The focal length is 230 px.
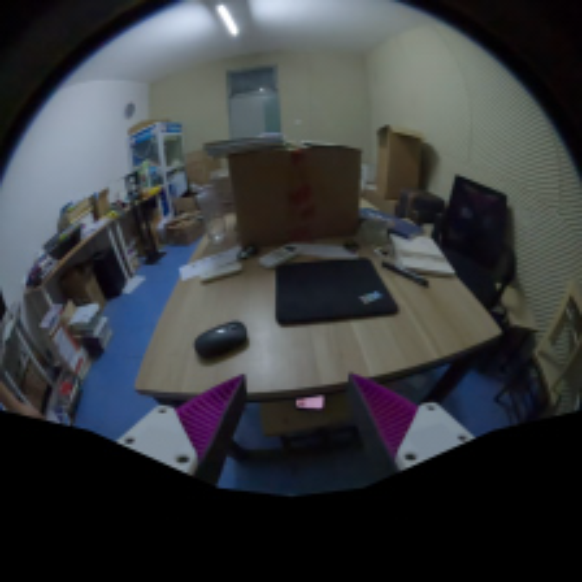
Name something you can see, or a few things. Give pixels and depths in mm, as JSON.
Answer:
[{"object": "black mouse mat", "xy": [333, 289], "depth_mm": 504}, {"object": "blue floor", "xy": [118, 365], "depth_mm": 1127}, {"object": "dark computer mouse", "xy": [222, 339], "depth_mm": 378}, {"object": "monitor", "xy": [479, 227], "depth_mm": 985}, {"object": "wooden table", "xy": [313, 346], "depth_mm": 387}, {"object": "cardboard box", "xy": [292, 190], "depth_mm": 630}]

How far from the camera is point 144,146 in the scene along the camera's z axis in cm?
227.6

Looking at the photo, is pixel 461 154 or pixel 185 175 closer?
pixel 461 154

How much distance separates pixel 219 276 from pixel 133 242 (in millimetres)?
2556

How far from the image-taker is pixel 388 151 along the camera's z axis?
1780mm

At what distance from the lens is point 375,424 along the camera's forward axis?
0.085 meters

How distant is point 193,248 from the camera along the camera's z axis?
2.527 m

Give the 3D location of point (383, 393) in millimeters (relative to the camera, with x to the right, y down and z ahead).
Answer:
(52, 59, 113)

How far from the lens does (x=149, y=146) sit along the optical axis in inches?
90.70

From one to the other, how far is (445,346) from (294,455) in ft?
2.521

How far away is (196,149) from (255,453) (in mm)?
4087

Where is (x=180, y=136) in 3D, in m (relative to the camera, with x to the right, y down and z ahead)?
(-1.860, -2.583, 2.795)

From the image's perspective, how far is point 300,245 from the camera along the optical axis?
28.03 inches

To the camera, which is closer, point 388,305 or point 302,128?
point 388,305

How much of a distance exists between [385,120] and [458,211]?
2.363 meters

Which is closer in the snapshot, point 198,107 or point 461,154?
point 461,154

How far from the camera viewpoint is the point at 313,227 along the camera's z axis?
71.9cm

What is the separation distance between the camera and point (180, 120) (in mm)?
2668
